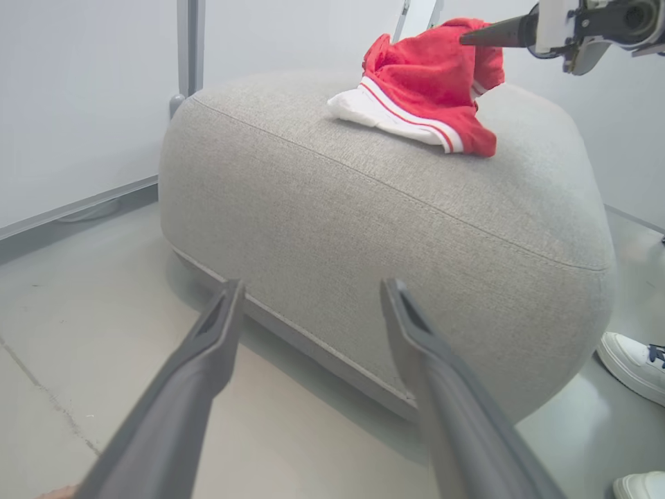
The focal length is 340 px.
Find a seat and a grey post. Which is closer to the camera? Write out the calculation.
Seat: pixel (394, 229), depth ≈ 31.7 cm
Grey post: pixel (190, 48), depth ≈ 69.2 cm
Depths: 31.7 < 69.2
Closer: seat
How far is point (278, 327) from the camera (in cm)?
47.5
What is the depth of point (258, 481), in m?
0.395
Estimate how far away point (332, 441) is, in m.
0.446
